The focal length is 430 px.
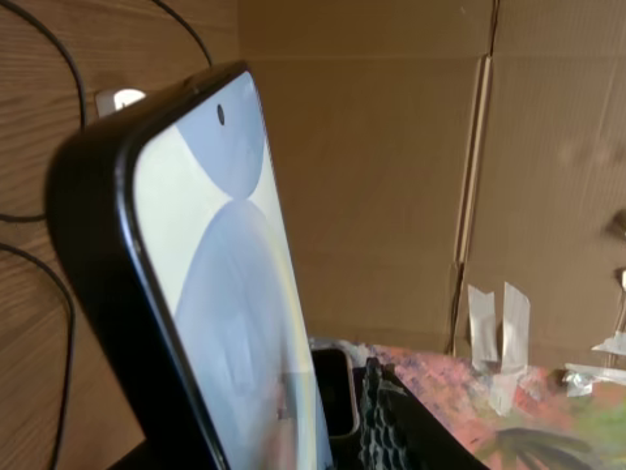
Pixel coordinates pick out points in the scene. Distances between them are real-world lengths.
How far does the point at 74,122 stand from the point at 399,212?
603mm

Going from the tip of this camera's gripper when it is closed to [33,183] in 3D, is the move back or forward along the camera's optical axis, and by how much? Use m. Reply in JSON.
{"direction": "forward", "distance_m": 0.290}

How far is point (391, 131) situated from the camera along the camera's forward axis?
0.803 metres

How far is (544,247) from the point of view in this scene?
81.4 centimetres

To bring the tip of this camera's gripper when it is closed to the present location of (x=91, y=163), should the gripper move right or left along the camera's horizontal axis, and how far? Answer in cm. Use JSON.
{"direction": "left", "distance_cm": 1.9}

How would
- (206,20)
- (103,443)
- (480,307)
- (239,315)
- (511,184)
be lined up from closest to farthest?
1. (239,315)
2. (103,443)
3. (206,20)
4. (511,184)
5. (480,307)

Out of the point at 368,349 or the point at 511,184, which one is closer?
the point at 511,184

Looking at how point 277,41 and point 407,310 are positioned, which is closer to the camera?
point 277,41

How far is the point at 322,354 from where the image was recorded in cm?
21.9

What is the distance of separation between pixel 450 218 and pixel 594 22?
390 mm

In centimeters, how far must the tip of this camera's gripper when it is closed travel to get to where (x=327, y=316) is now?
91.0

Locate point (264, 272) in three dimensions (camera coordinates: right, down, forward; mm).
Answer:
(-10, 7, 84)

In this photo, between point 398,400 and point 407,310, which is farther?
point 407,310

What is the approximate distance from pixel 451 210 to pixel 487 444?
1.985 feet

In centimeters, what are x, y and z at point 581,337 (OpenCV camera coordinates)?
(54.8, 20.9, 86.3)

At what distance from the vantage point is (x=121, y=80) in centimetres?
48.9

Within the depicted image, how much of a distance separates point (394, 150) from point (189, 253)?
2.630ft

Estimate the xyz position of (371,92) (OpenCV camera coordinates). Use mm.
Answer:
(108, -265, 788)

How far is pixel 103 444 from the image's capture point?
1.662ft

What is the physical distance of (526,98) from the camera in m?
0.732

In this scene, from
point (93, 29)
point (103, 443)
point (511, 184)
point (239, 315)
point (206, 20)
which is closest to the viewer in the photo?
point (239, 315)

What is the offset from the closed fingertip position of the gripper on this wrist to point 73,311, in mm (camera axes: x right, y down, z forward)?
(-247, 45, 340)

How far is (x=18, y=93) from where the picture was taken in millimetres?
364

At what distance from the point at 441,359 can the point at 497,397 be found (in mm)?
157

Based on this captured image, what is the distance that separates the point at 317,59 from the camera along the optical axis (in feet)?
2.600

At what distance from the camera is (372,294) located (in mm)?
939

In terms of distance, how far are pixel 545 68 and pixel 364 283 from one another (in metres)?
0.527
